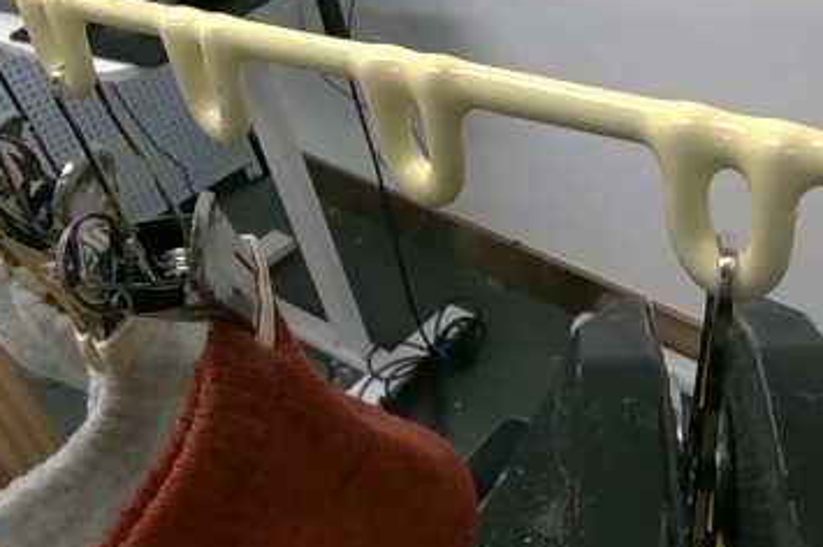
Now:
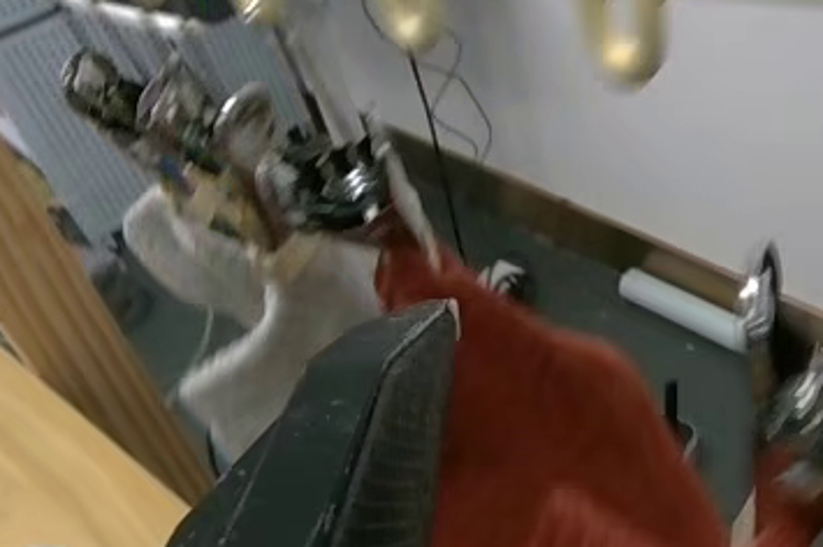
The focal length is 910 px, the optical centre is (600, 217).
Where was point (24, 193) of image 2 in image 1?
out of view
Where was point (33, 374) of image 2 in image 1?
out of view
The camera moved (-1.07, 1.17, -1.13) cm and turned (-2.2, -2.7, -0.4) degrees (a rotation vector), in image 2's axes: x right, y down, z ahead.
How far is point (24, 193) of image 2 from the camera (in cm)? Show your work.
In image 1: out of view, so can't triangulate
Depth ≈ 45.8 cm
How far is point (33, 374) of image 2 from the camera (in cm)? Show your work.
In image 1: out of view, so can't triangulate
Depth ≈ 47.5 cm
